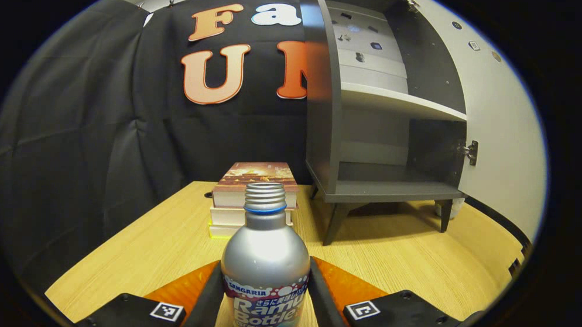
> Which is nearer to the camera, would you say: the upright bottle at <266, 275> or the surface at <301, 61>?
the upright bottle at <266, 275>
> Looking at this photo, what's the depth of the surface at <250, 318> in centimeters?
8.5 cm
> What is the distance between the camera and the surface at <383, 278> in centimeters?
23.8 cm
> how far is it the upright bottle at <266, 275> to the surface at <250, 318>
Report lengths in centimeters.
5.3 cm
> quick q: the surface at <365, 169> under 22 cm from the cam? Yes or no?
no
